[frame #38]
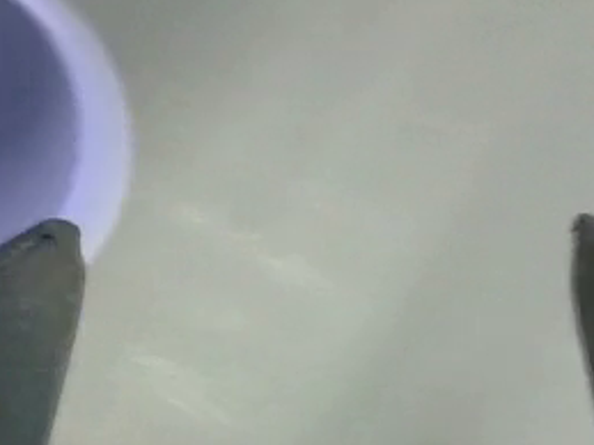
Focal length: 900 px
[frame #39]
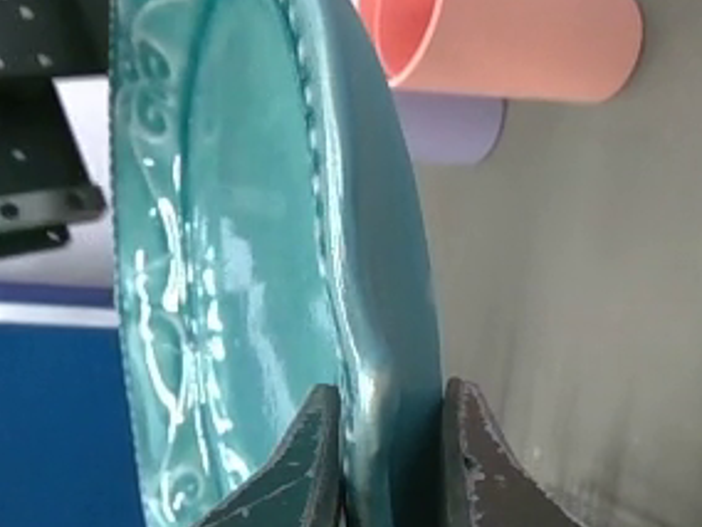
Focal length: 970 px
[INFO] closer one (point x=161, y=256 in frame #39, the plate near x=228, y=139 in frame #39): the plate near x=228, y=139 in frame #39
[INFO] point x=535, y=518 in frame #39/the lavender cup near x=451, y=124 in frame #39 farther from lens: the lavender cup near x=451, y=124 in frame #39
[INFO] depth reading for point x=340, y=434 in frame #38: 0.402m
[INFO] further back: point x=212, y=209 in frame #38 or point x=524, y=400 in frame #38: point x=524, y=400 in frame #38
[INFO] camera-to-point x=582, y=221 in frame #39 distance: 0.516m
